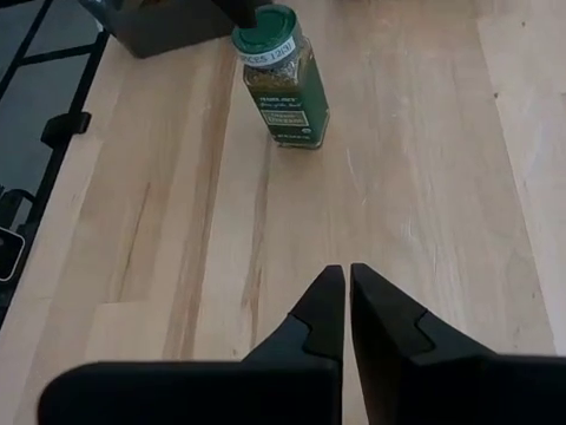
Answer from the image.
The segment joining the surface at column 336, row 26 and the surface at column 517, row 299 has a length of 30.4 centimetres.
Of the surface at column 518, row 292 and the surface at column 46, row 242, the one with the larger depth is the surface at column 46, row 242.
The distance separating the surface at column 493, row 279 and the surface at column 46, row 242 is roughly 38.0 centimetres.
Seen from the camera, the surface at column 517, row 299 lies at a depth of 22.9 centimetres.
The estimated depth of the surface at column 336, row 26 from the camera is 38.5 centimetres.
